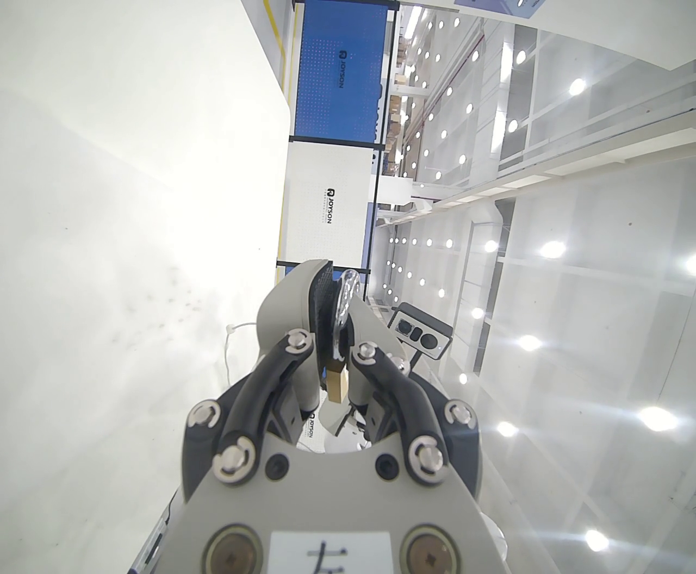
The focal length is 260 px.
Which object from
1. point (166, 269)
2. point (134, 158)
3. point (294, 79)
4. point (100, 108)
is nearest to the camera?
point (100, 108)

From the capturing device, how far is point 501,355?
6.977 m

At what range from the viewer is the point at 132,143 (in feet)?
0.569

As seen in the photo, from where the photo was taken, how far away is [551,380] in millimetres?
5669

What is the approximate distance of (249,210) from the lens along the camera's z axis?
418 millimetres

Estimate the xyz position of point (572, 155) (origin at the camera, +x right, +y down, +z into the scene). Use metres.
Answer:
(4.810, -2.707, 4.986)

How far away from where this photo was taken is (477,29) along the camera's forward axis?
6.109 m

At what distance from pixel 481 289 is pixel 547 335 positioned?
7.213 ft

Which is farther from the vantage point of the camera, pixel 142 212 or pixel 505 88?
pixel 505 88

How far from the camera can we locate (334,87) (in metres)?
2.702

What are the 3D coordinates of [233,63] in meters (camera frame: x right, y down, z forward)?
(-0.123, -0.262, 0.289)

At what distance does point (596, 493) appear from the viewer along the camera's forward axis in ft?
14.944

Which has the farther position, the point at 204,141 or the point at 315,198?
the point at 315,198

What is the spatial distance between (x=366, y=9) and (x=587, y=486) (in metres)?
8.752

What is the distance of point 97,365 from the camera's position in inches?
6.77

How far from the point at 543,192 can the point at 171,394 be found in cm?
813.3

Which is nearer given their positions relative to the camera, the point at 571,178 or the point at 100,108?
the point at 100,108

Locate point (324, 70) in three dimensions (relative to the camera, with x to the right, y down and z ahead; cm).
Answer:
(-14.6, -230.4, 266.7)

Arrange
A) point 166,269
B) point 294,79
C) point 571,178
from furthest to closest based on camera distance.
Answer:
point 571,178 → point 294,79 → point 166,269

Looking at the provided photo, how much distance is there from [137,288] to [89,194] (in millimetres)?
78

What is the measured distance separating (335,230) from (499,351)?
6.466m

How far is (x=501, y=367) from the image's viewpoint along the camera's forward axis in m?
6.964

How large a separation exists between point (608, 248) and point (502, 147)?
373.1cm
